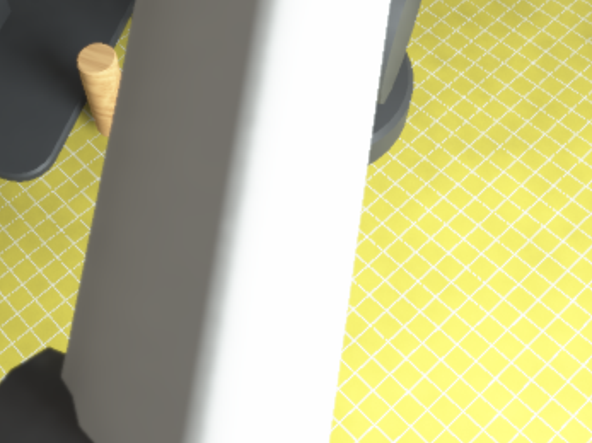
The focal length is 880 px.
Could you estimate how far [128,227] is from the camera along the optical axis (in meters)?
0.232

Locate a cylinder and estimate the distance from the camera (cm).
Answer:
(99, 82), 56.3 cm

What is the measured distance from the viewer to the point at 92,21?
66.0 cm

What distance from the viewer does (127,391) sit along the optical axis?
221 mm

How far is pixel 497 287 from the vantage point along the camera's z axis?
576mm

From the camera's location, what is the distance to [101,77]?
0.559 meters

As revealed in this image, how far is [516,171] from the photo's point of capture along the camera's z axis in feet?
2.022

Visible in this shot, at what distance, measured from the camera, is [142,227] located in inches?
9.05

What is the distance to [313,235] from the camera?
0.236 m
